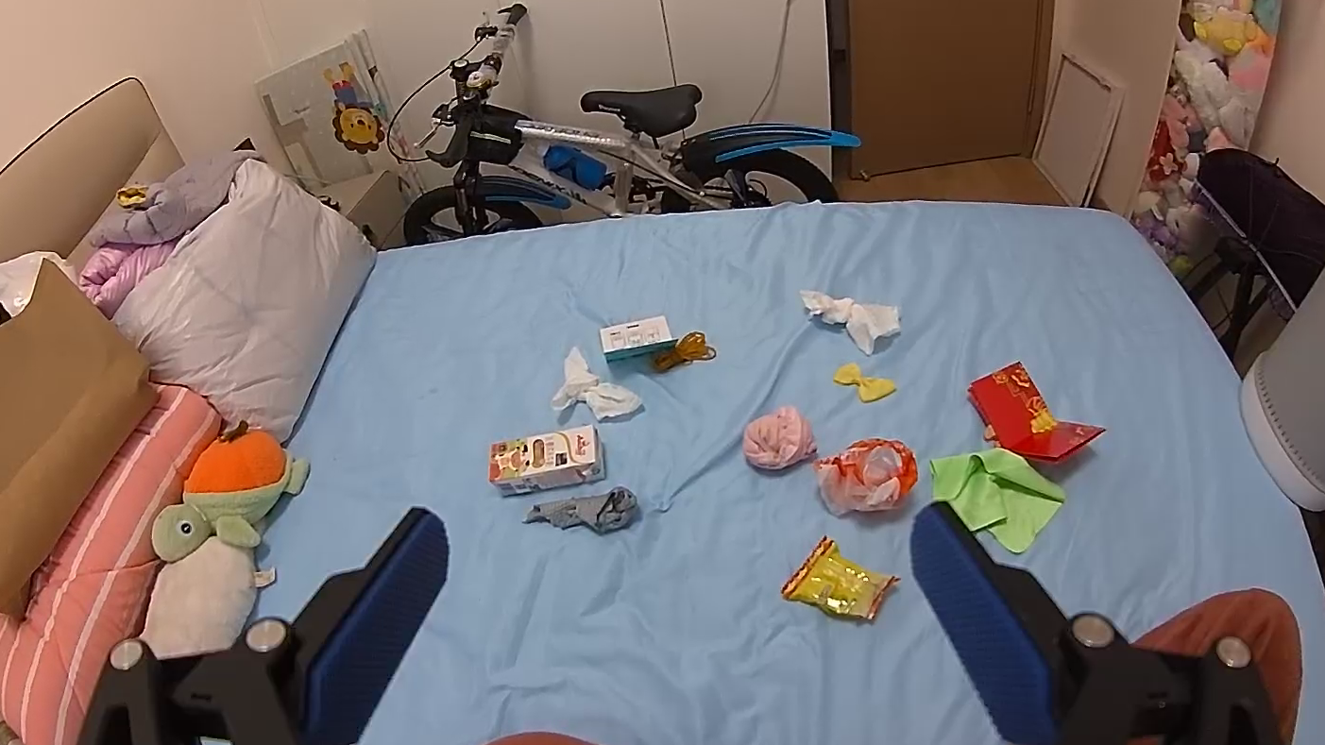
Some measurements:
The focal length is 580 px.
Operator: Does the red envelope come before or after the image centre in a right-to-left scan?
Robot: before
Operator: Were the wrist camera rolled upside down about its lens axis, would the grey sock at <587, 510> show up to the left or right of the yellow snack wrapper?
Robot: right
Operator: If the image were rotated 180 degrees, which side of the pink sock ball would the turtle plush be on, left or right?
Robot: right
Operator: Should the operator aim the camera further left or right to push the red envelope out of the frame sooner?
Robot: left
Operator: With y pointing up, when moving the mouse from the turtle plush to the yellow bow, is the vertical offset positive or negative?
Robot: positive
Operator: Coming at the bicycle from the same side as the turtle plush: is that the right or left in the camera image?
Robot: left
